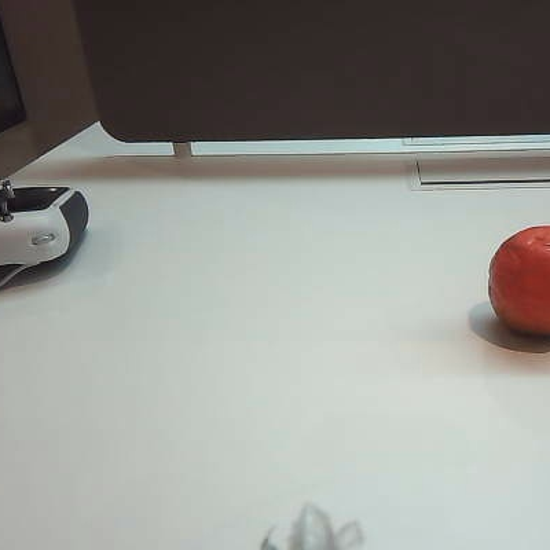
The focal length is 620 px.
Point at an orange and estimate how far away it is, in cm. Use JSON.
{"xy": [546, 281], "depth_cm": 38.8}
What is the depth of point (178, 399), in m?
0.382
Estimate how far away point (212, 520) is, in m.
0.299
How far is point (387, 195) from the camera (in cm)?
68.8
